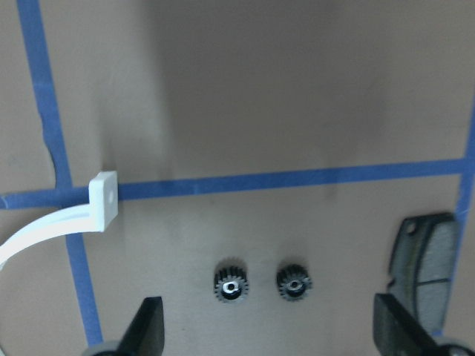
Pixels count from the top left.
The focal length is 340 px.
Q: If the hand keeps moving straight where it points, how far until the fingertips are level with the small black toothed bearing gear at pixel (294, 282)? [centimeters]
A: 8.3 centimeters
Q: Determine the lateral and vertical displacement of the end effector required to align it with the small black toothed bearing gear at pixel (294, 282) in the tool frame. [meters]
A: 0.027 meters right, 0.025 meters down
